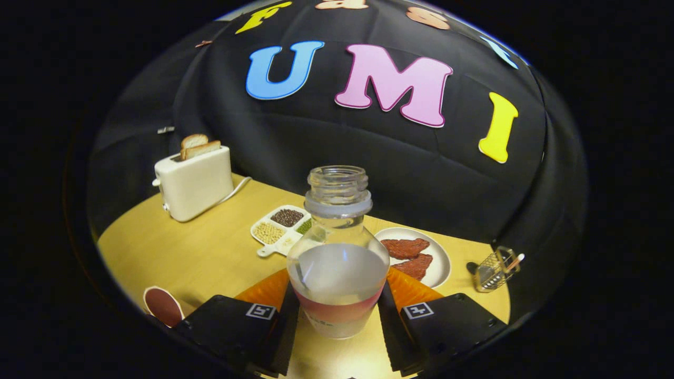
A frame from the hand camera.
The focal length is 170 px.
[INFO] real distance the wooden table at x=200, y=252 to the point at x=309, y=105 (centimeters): 54
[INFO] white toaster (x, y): x=194, y=181
